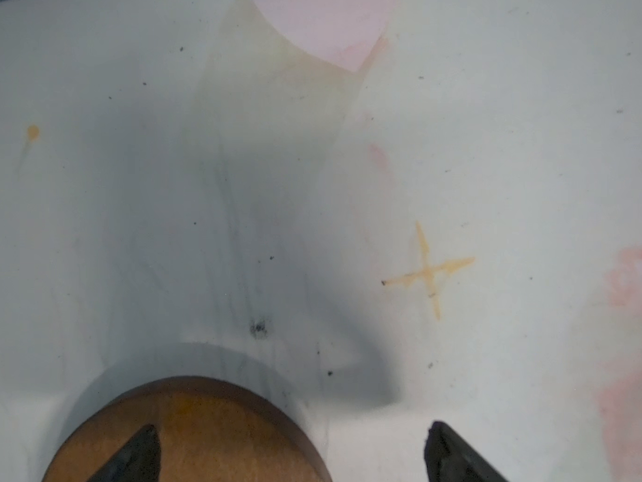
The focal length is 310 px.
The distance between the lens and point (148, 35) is 0.109 m.
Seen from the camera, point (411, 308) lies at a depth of 0.111 m.
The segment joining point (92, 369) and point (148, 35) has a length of 0.116 m.
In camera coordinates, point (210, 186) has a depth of 0.110 m.
